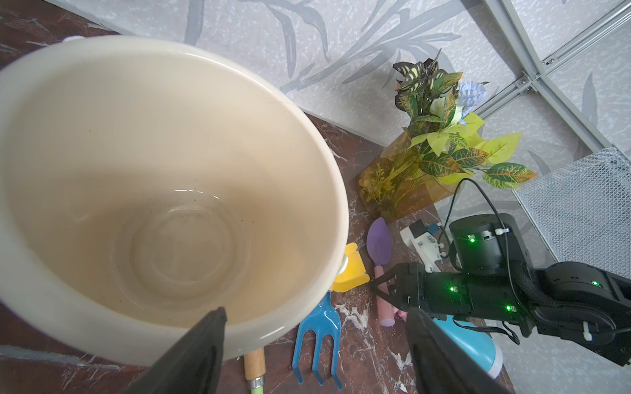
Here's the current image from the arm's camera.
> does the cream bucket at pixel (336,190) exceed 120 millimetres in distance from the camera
yep
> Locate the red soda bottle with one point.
I can't find the red soda bottle in this picture.
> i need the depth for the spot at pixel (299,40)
466 millimetres
